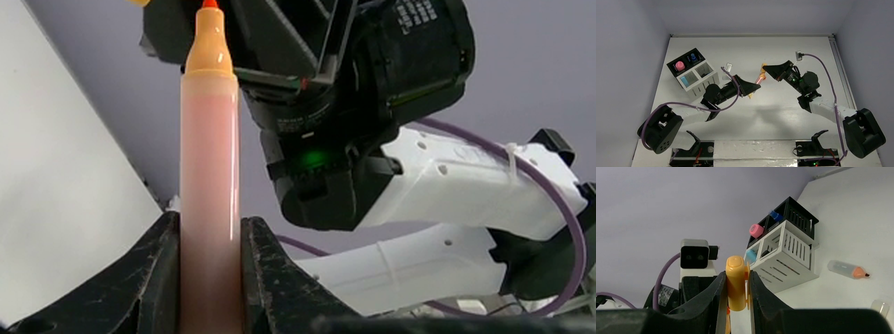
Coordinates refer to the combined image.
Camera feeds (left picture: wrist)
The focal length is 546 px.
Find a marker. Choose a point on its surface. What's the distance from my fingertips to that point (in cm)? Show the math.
Where the fingertips would meet: at (213, 224), depth ≈ 14.9 cm
Marker: at (210, 226), depth ≈ 12.4 cm
Forward = object depth - fingertip depth = 12.4 - 14.9 = -2.5 cm
Right of the fingertips ≈ 0.0 cm
Down from the fingertips ≈ -0.2 cm
Total distance = √(forward² + right² + down²) = √((-2.5)² + 0.0² + (-0.2)²) = 2.5 cm
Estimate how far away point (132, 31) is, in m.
0.705
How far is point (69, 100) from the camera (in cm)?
63.1
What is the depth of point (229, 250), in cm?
11.2
